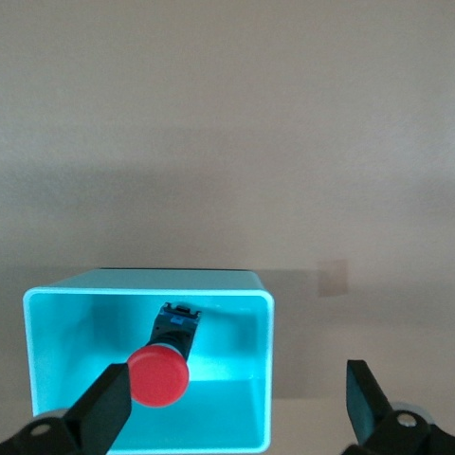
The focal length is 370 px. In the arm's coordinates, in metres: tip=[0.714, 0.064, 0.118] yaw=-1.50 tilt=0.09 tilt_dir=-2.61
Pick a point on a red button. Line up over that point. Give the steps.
Red button: at (158, 374)
Going straight down, the gripper lands at: (244, 285)
Offset right in the picture: about -0.048 m
Offset up in the picture: about -0.026 m
Picture right, in the arm's axes = (cos(yaw), sin(yaw)) = (cos(-1.50), sin(-1.50)) = (0.071, -0.997)
Picture up, in the arm's axes = (-sin(yaw), cos(yaw)) = (0.997, 0.071)
Move = offset right * picture right + offset up * picture up = -0.048 * (0.071, -0.997) + (-0.026) * (0.997, 0.071) = (-0.029, 0.046) m
Goal = tip + move = (0.714, 0.064) + (-0.029, 0.046) = (0.685, 0.110) m
Length of the move = sqrt((-0.029)^2 + 0.046^2) = 0.054 m
Lined up to begin with (within 0.02 m)? 0.054 >= 0.02, so no
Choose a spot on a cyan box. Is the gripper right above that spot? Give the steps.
Cyan box: at (147, 282)
Going straight down, the gripper lands at: (244, 285)
Offset right in the picture: about -0.061 m
Offset up in the picture: about 0.019 m
Picture right, in the arm's axes = (cos(yaw), sin(yaw)) = (cos(-1.50), sin(-1.50)) = (0.071, -0.997)
Picture up, in the arm's axes = (-sin(yaw), cos(yaw)) = (0.997, 0.071)
Move = offset right * picture right + offset up * picture up = -0.061 * (0.071, -0.997) + 0.019 * (0.997, 0.071) = (0.015, 0.062) m
Goal = tip + move = (0.714, 0.064) + (0.015, 0.062) = (0.729, 0.126) m
Length of the move = sqrt(0.015^2 + 0.062^2) = 0.064 m
Lined up (within 0.02 m)? 0.064 >= 0.02, so no
